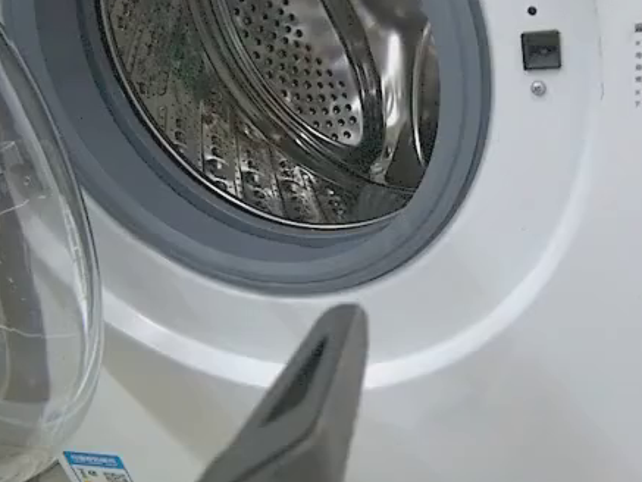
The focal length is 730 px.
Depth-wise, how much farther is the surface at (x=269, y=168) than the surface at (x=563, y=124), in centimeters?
38.9 cm
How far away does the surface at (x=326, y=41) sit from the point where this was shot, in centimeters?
86.0 cm
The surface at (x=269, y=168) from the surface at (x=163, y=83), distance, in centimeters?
15.9 cm
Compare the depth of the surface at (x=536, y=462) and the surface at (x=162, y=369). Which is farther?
The surface at (x=162, y=369)
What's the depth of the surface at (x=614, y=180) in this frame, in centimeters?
40.5 cm
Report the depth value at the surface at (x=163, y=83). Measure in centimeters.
68.7 cm
